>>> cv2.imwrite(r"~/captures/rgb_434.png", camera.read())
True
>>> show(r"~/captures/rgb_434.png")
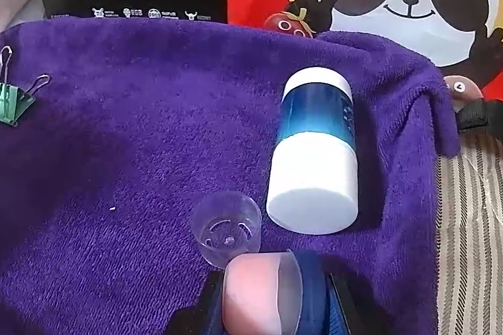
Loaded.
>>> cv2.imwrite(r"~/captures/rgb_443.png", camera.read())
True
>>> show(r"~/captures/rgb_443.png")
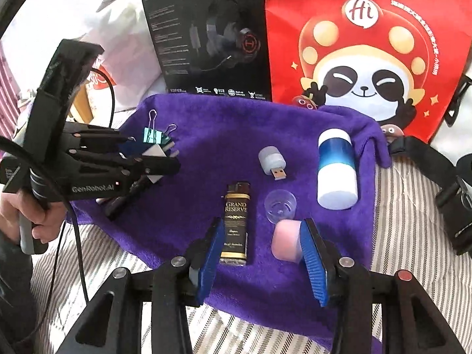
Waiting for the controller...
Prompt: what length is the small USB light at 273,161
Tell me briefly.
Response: About 0.035 metres.

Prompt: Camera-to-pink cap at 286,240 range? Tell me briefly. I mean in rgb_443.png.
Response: Approximately 0.146 metres.

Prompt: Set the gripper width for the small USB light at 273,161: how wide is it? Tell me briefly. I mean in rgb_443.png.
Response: Close to 0.023 metres.

